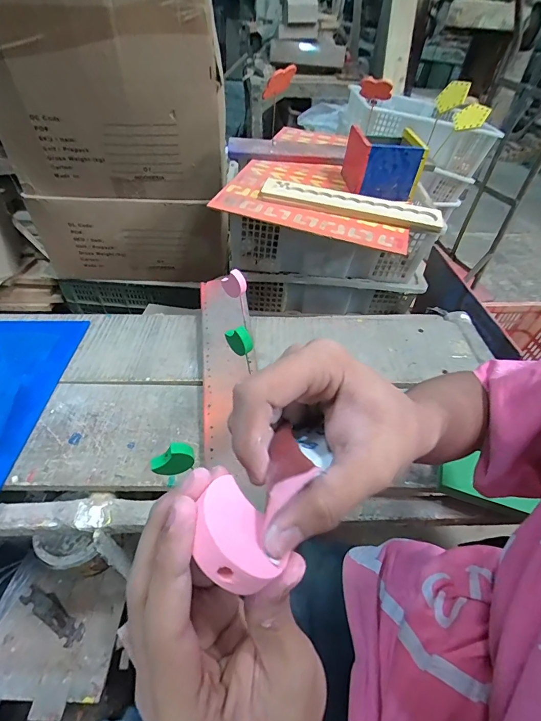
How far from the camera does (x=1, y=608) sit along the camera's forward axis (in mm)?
647

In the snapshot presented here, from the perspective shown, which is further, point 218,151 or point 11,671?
point 218,151

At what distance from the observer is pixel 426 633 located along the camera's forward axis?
0.36 meters

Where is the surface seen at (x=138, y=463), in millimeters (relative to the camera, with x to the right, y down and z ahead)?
(-181, 141, 506)

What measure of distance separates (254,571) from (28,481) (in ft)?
1.58

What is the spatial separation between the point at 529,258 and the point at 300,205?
7.499ft

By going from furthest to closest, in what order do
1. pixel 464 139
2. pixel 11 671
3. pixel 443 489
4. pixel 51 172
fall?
pixel 464 139 > pixel 51 172 > pixel 11 671 > pixel 443 489

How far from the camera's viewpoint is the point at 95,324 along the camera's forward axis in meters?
0.71

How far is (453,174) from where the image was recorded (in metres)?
1.31

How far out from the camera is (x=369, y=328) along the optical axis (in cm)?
72.0

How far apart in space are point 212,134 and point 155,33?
24.1 cm

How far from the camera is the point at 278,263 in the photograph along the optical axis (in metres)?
0.88

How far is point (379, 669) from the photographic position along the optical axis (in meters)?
0.36

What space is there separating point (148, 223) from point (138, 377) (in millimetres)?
751

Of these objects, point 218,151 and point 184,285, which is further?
point 184,285

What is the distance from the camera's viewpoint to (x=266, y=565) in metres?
0.13

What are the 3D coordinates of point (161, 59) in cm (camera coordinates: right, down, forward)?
(-25.7, -71.4, 87.3)

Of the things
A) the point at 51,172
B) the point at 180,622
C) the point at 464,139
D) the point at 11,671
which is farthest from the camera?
the point at 464,139

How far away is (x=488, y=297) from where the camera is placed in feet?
6.07

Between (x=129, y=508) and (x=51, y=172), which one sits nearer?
(x=129, y=508)

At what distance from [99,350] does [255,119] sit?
1953 mm

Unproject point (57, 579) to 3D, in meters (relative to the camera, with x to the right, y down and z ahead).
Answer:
(-0.401, 0.412, 0.693)

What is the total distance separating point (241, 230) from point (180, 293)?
597 millimetres
